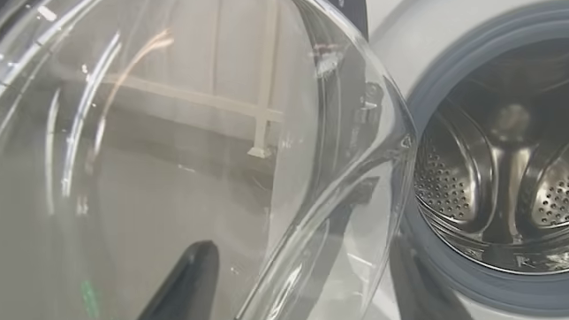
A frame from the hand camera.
- Distance, point column 537, row 45 to point column 420, row 36?
(1) 61 millimetres
(2) 106 millimetres
(3) 329 millimetres
(4) 187 millimetres
- (2)
- Of point column 471, row 184 and point column 420, row 36, is the latter farther from the camera?
(1) No
(2) Yes
- (1)
- What's the range from the camera to point column 537, row 45?
(1) 135 millimetres
(2) 384 millimetres
(3) 228 millimetres
- (2)
- What's the distance from my viewpoint to point column 515, row 9?
(1) 152 millimetres
(2) 238 millimetres
(3) 370 millimetres
- (3)
- Point column 421, row 23 closer than 260 millimetres to the lens?
(1) Yes
(2) No
- (2)
- Distance of point column 435, row 134 from the lens?
(1) 240 millimetres
(2) 457 millimetres
- (2)
- Based on this photo, what's the distance between point column 515, row 9 and point column 421, row 23?
(1) 81 millimetres
(2) 169 millimetres
- (1)
- What's the range from the camera to point column 455, row 87?
(1) 884 millimetres
(2) 427 millimetres
(3) 1271 millimetres
(4) 614 millimetres
- (2)
